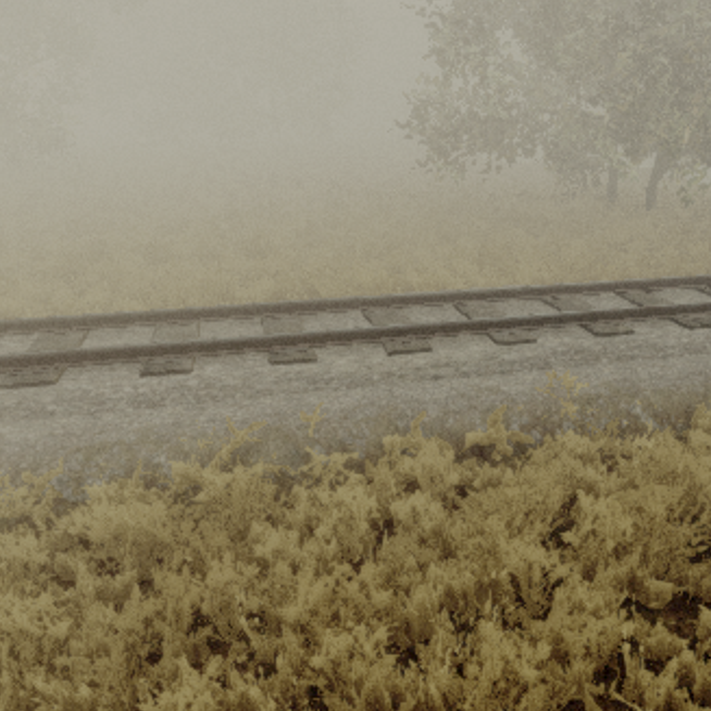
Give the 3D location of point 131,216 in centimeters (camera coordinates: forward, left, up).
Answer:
(2162, 599, 364)

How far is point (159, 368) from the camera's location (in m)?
8.37

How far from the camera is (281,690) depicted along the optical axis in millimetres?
4199

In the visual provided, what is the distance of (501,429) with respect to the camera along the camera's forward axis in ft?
22.2

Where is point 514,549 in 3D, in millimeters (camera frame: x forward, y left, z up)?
(4972, -1197, -1457)

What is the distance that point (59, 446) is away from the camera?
7030 mm

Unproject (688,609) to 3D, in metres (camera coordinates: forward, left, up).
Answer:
(4.73, -2.52, -1.92)

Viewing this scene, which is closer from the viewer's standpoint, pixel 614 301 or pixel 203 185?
pixel 614 301

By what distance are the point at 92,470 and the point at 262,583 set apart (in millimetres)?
2634

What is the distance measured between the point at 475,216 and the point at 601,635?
18383 mm

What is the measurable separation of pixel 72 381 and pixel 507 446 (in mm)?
4808

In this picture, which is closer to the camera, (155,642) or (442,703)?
(442,703)

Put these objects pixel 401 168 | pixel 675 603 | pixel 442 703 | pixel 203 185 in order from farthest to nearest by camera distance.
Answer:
1. pixel 401 168
2. pixel 203 185
3. pixel 675 603
4. pixel 442 703

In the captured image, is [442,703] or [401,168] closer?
[442,703]

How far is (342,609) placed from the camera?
14.1 feet

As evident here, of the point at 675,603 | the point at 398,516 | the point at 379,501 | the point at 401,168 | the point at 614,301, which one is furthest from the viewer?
the point at 401,168

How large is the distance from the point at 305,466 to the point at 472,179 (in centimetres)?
2629

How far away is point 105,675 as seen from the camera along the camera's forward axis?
165 inches

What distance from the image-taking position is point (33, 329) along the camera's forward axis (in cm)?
997

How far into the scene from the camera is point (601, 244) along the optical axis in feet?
51.5

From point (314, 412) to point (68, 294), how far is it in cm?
851

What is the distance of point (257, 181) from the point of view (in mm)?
29618

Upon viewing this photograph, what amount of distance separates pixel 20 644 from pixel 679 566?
183 inches
